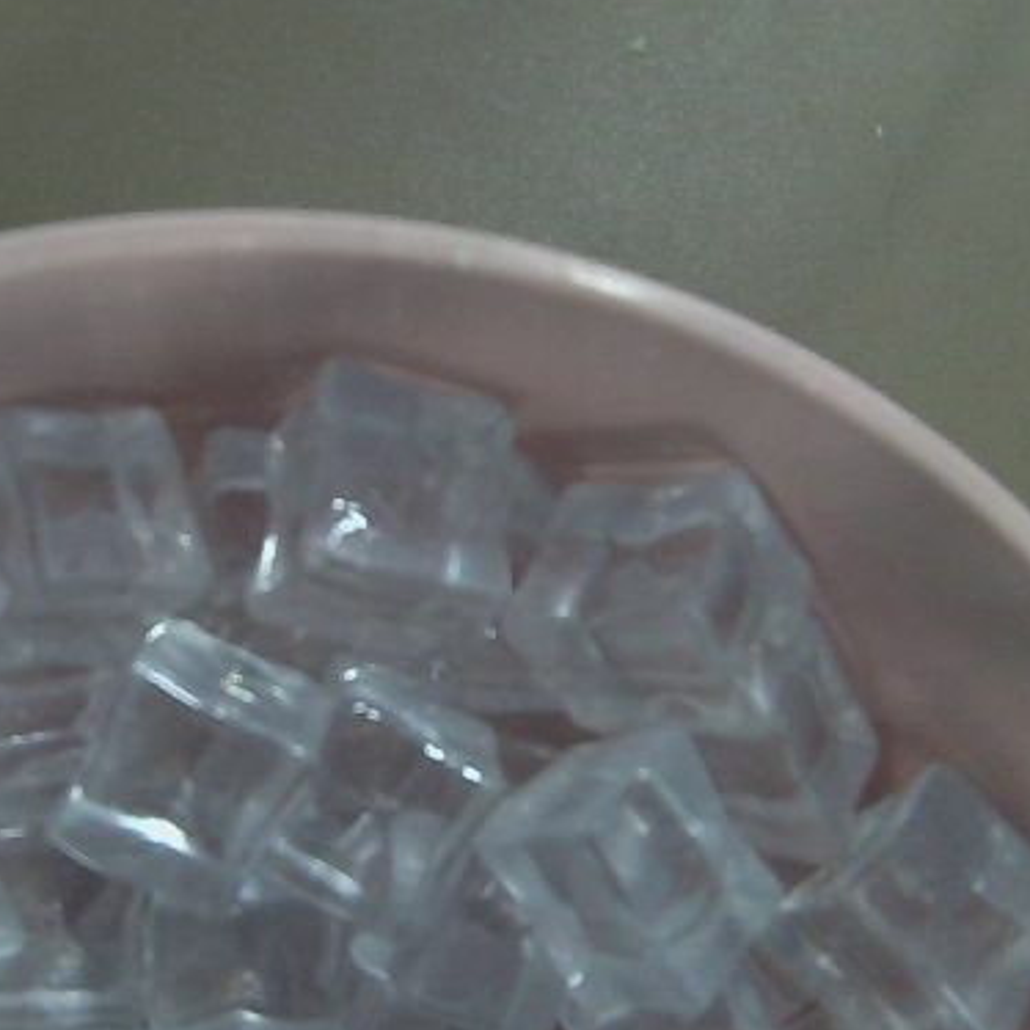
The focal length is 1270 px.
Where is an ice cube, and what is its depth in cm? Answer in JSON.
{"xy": [207, 736], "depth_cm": 13.8}
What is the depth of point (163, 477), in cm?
13.0
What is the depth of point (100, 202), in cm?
20.3
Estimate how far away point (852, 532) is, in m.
0.127
